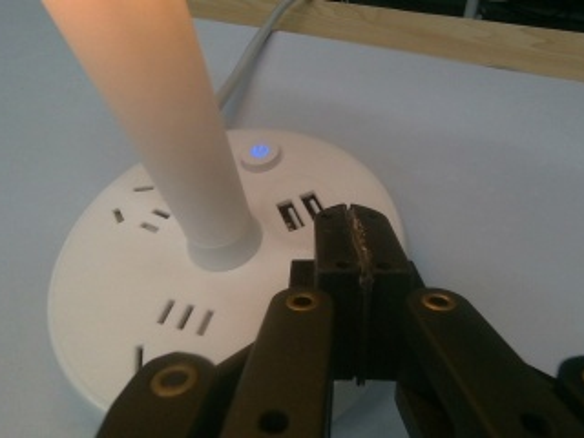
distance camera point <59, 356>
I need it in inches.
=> approximately 4.4 inches
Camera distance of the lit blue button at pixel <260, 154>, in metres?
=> approximately 0.150 metres
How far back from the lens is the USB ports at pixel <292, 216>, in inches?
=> approximately 5.2 inches
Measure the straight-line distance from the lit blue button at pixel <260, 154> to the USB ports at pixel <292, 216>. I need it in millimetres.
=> approximately 32 millimetres
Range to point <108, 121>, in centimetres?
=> approximately 22.9 centimetres
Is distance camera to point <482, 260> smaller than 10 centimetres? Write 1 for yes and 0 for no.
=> 0
